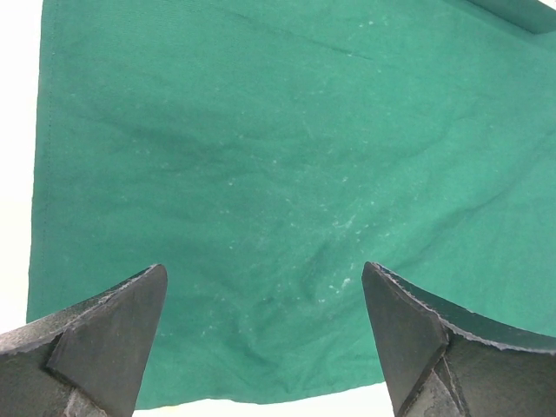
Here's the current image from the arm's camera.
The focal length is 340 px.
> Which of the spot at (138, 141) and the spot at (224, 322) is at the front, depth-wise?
spot at (138, 141)
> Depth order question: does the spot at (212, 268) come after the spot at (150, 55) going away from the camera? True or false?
true
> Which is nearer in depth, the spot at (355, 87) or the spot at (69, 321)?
spot at (69, 321)
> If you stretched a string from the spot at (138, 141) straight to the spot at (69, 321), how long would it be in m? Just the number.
0.162
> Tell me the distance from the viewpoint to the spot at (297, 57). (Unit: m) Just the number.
0.251
